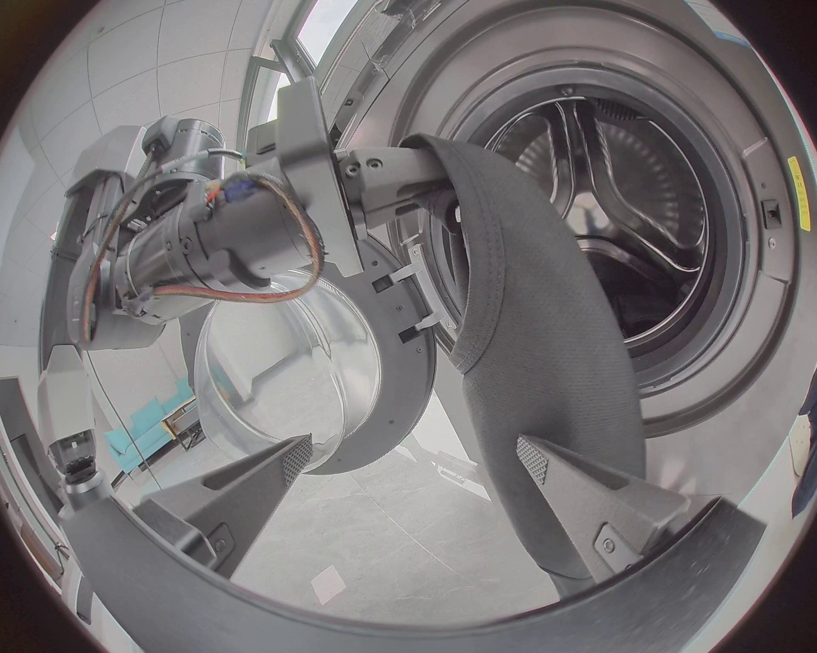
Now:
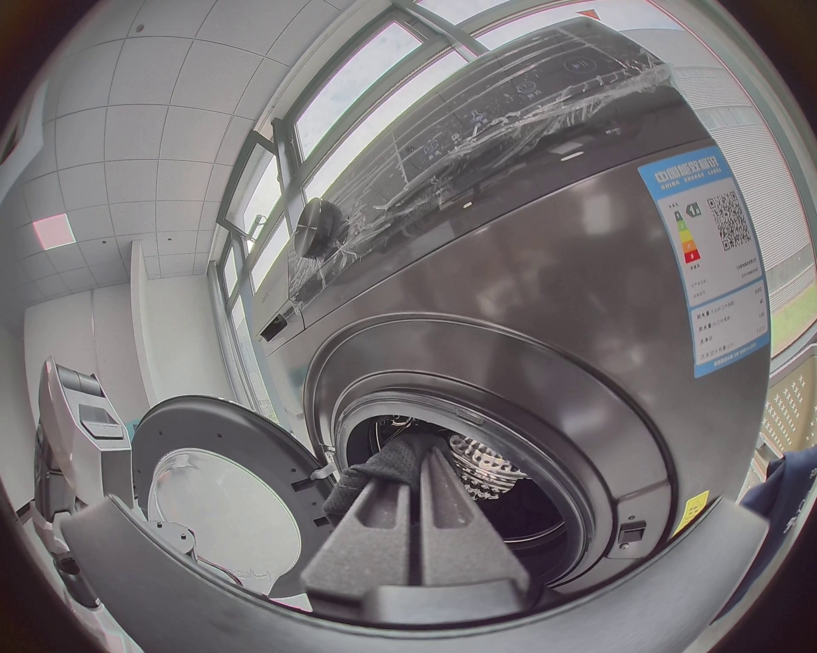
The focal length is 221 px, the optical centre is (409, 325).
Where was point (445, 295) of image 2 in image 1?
out of view
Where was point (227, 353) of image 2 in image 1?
hidden
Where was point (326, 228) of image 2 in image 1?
out of view
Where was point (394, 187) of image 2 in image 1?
out of view
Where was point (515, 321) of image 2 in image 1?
out of view
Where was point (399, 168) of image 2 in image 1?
out of view
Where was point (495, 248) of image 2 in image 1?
out of view
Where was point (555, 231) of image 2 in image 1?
out of view
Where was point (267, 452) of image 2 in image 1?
hidden
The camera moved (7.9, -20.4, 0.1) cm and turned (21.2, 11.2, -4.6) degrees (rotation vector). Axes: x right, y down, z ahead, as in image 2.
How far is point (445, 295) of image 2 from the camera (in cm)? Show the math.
Same point in image 1: out of view, so can't triangulate
Estimated depth ≈ 13.9 cm
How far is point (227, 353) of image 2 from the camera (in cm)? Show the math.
Same point in image 1: hidden, so can't triangulate
Estimated depth ≈ 294.9 cm
